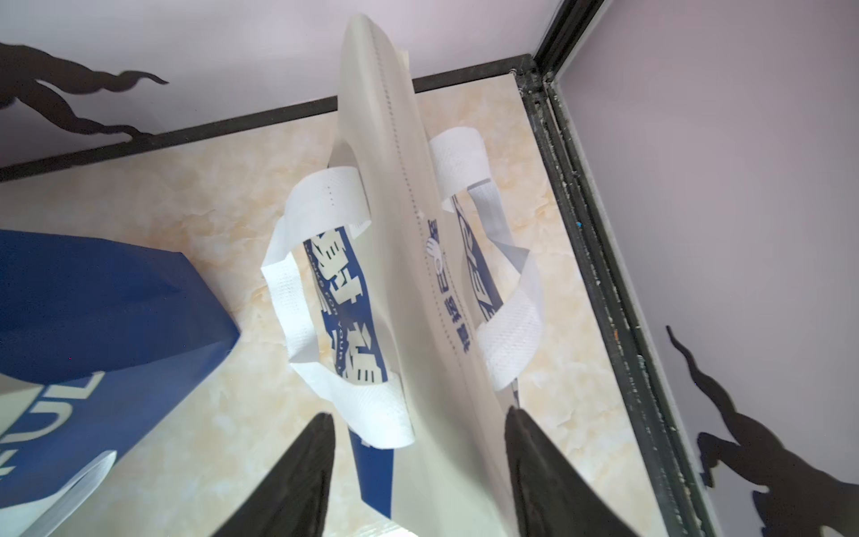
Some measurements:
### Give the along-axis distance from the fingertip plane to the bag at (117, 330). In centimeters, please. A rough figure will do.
10 centimeters in the pointing direction.

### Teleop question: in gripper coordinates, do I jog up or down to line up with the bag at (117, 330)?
Move the gripper down.

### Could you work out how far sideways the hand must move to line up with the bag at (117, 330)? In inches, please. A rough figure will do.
Close to 8 inches left.

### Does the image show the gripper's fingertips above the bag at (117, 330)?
No.

